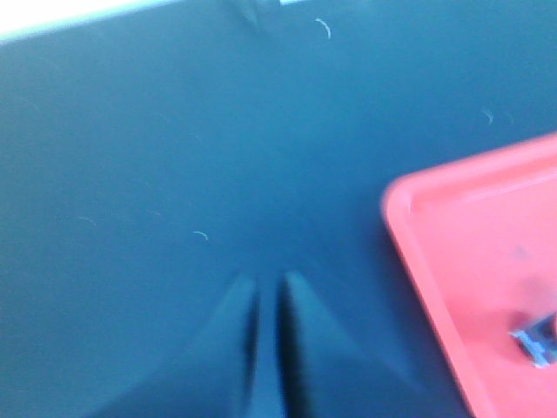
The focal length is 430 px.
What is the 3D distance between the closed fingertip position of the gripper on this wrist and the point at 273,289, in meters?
0.272

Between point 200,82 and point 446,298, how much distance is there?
371 millimetres

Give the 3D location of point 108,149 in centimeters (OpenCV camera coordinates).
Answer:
(-18.7, -4.8, 50.1)

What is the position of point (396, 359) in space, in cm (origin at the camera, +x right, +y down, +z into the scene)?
(10.7, 14.2, 36.4)

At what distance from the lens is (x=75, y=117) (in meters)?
0.529

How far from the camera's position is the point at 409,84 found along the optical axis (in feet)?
1.682

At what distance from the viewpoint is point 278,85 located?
1.732 ft

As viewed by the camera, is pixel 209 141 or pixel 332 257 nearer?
pixel 332 257

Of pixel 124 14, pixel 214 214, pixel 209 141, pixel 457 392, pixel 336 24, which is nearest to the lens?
pixel 457 392

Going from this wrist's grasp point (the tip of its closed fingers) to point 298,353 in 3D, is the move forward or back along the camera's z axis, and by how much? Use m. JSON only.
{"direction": "back", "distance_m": 0.043}

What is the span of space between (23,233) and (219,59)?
307mm

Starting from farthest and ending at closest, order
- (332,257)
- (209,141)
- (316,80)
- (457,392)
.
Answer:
(316,80) > (209,141) > (332,257) > (457,392)

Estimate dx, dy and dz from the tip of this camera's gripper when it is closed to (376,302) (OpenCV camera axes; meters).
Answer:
(0.097, 0.071, 0.268)

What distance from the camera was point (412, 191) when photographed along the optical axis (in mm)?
407

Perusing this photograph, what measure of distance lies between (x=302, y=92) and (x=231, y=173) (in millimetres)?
138

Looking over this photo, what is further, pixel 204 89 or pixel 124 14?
pixel 124 14

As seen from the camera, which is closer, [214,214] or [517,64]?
[214,214]

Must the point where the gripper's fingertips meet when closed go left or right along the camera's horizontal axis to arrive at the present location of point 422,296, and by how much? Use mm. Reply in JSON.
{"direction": "right", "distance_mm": 127}

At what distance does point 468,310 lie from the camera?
37.8 cm

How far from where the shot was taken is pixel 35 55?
58.8 cm

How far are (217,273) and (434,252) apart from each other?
20.8 cm

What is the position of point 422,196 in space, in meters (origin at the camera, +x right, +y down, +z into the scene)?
(0.149, 0.006, 0.419)

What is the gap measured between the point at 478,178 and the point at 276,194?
19.9cm

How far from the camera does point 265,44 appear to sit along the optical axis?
56.3cm

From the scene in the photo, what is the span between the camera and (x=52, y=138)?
515 millimetres

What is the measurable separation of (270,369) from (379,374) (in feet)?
1.087

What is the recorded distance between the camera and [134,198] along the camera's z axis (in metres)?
0.466
